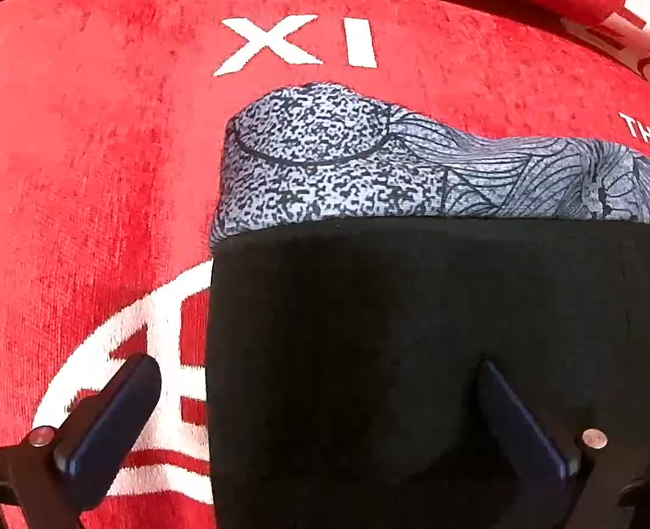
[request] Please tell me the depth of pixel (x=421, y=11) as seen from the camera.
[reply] 0.229 metres
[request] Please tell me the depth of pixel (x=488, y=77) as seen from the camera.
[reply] 0.221 metres
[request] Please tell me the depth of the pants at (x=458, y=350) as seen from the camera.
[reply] 0.091 metres
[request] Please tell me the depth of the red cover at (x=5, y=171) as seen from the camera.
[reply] 0.144 metres
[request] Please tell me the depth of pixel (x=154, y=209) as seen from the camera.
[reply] 0.184 metres
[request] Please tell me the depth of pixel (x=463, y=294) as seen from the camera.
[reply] 0.092 metres
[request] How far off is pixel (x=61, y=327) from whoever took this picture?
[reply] 0.144 metres
